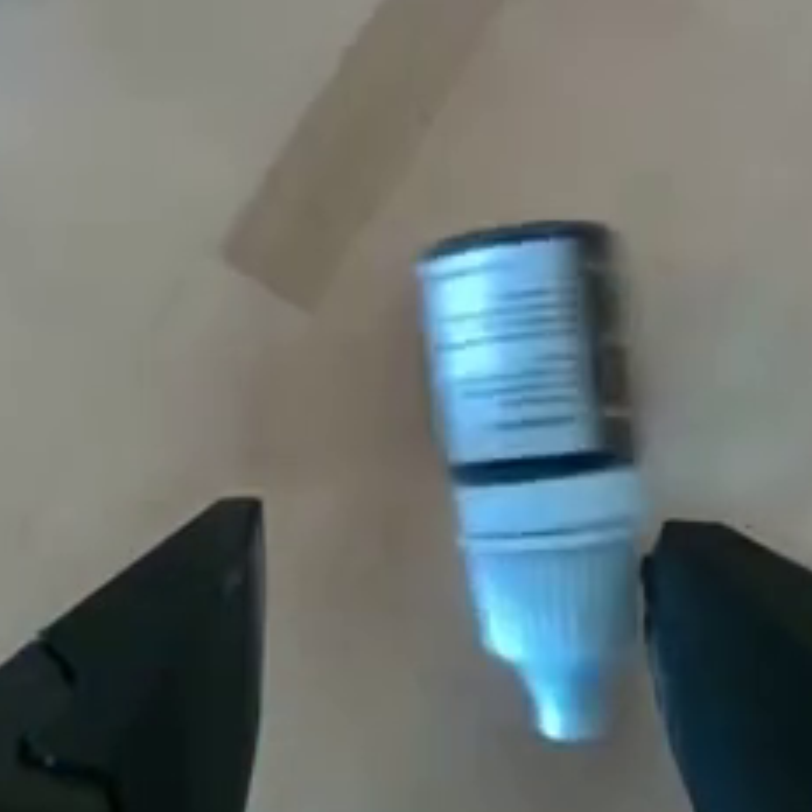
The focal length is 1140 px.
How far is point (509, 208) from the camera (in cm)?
12.2
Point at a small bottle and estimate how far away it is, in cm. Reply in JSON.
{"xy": [519, 281], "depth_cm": 10.9}
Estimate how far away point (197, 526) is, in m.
0.098
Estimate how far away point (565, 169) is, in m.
0.122
